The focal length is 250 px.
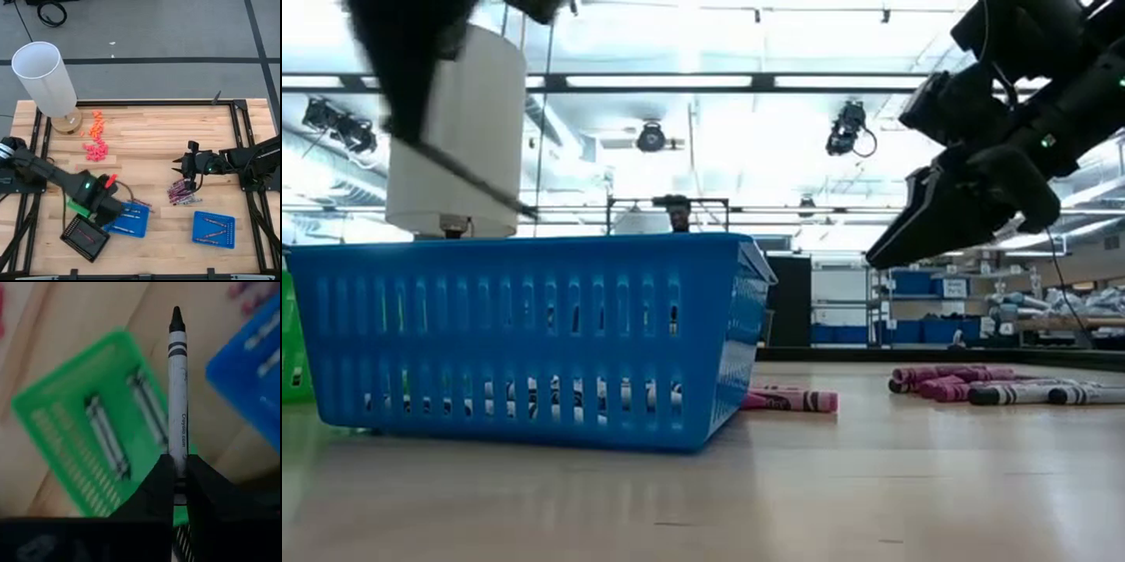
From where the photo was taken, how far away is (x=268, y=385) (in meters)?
0.21

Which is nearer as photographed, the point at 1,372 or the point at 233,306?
the point at 233,306

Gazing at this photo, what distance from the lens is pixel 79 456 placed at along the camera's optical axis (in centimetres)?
23.8

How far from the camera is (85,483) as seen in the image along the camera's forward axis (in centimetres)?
22.7

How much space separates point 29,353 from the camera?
249 millimetres

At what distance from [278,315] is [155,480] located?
0.613 feet

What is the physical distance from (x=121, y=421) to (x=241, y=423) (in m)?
0.11

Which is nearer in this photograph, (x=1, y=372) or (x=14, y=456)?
(x=1, y=372)

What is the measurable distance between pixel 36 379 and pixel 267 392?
0.22 meters

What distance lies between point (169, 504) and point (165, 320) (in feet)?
0.61

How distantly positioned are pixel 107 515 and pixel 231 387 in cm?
15.5

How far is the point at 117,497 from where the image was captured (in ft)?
0.83

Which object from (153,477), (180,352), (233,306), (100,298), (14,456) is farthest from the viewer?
(14,456)

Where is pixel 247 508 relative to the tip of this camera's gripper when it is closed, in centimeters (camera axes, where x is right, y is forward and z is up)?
(0.9, -4.8, -0.1)

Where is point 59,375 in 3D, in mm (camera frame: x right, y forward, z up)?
(-62, 200, 36)

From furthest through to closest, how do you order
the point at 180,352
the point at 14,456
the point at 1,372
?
1. the point at 14,456
2. the point at 1,372
3. the point at 180,352

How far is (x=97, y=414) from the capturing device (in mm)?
241

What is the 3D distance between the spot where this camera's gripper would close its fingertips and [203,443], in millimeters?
136

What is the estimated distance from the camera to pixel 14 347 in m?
0.25

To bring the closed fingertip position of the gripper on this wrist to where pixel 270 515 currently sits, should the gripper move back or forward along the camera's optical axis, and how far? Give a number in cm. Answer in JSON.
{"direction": "back", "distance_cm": 5.2}

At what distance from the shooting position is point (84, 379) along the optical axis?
0.24m

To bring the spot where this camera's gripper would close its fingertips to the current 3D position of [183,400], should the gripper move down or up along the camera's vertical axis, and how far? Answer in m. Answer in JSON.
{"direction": "up", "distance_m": 0.028}

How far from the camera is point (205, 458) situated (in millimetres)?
241

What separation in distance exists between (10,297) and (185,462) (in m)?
0.24

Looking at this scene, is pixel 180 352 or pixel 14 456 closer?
pixel 180 352

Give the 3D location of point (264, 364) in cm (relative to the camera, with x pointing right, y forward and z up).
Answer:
(10.4, 20.5, 4.9)

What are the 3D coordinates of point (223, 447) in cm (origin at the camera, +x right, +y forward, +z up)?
(7.9, 23.4, -2.4)
